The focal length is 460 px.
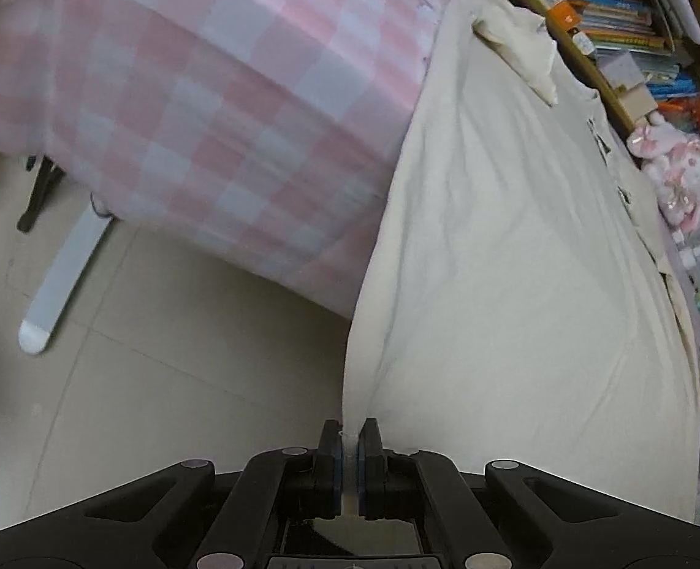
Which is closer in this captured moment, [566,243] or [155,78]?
[155,78]

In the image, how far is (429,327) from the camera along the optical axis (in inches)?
6.81

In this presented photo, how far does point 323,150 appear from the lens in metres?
0.213

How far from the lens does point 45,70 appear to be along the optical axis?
184 millimetres

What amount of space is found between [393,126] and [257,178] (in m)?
0.078

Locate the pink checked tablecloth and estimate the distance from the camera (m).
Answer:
(208,81), 0.188 m

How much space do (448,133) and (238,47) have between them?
10.5cm

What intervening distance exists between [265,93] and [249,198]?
0.229ft

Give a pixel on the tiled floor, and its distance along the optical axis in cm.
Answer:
(140, 388), 74.7 cm

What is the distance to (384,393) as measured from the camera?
15.5 centimetres

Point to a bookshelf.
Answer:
[631,8]

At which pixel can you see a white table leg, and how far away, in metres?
(60, 278), 0.705 metres

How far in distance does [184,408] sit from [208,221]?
622mm

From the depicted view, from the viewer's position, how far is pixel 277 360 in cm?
94.7

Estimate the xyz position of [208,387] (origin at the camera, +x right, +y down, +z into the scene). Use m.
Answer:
(-0.271, 0.193, 0.831)

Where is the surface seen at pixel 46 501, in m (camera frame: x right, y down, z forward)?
(-0.500, 0.342, 0.563)

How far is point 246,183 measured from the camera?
23.7 centimetres

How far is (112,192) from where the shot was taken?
264 mm

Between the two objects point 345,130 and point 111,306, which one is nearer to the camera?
point 345,130

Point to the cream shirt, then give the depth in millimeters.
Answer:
[508, 241], 223 millimeters

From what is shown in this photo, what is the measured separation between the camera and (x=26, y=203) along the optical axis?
718mm
